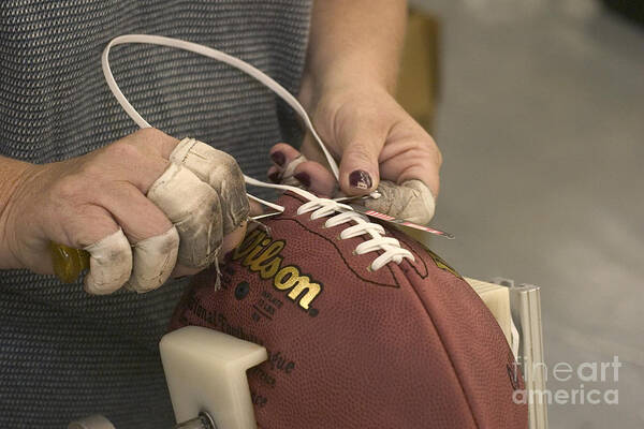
Find the true width of the yellow object in hand @ (68, 262). Use centimetres. Leave out the unit.
2.1
What's the z-distance of the yellow object in hand @ (68, 262) from the camera, in centimetres? Leave out the unit.
67.1
